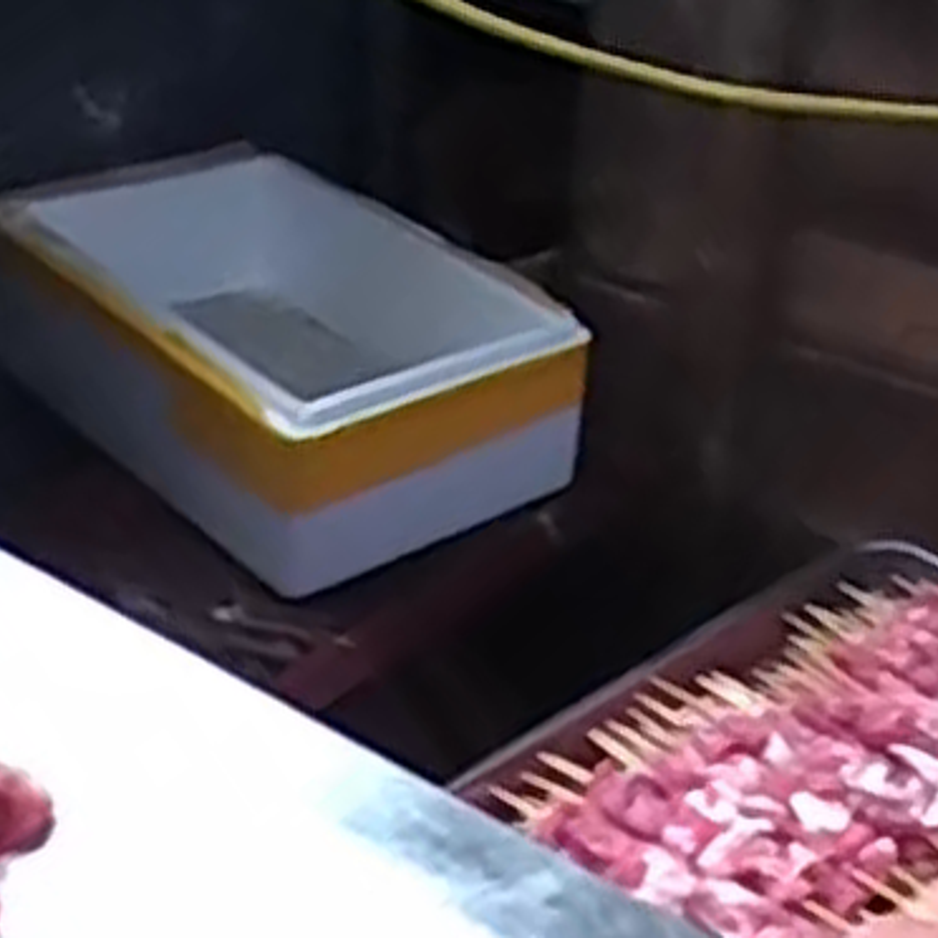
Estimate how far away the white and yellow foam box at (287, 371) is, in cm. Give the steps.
Opposite edges: (81, 176), (497, 516)
True size: about 35.0 cm
Size in the image = sqrt((497 - 81)^2 + (516 - 176)^2) = 537 px
Focal length: about 1640 px
Depth = focal length * true size / size in the image = 1640 * 35.0 / 537 = 106.9 cm
